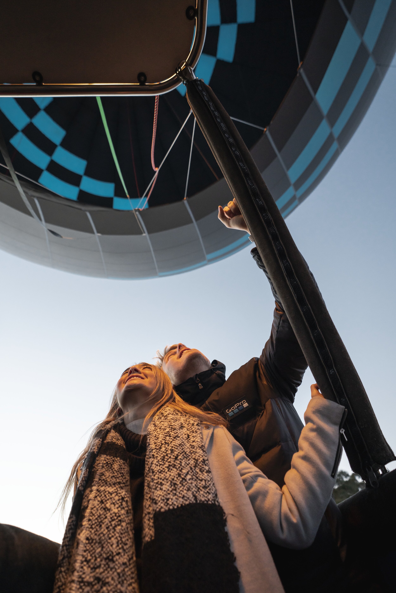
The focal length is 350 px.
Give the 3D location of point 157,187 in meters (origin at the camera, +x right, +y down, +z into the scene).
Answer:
(-0.56, -1.48, 4.80)

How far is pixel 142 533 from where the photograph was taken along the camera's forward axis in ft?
3.42

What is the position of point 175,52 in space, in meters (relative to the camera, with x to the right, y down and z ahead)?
(-0.10, -1.03, 1.49)

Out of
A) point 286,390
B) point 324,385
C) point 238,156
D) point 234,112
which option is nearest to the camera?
point 324,385

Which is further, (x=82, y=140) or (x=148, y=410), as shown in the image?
(x=82, y=140)

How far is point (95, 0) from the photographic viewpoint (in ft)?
4.54

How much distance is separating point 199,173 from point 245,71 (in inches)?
50.1

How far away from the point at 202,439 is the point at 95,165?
435cm

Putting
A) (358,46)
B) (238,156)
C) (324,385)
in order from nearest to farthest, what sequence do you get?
(324,385) → (238,156) → (358,46)

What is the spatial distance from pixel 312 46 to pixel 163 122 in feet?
6.18

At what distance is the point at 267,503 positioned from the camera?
41.2 inches

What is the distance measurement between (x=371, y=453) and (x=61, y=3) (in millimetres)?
1870

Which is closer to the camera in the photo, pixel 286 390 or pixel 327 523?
pixel 327 523

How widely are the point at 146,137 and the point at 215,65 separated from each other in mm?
1176

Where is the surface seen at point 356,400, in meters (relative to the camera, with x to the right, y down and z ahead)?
(0.42, 0.27, 0.93)

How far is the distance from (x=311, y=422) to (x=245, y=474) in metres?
0.31

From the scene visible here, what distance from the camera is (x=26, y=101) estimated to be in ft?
14.0

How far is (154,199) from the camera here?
4824mm

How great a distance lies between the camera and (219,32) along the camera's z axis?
382 cm

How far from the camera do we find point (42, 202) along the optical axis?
4473mm

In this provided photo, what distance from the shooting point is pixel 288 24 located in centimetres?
358

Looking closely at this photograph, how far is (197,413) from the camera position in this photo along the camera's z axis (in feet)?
4.80
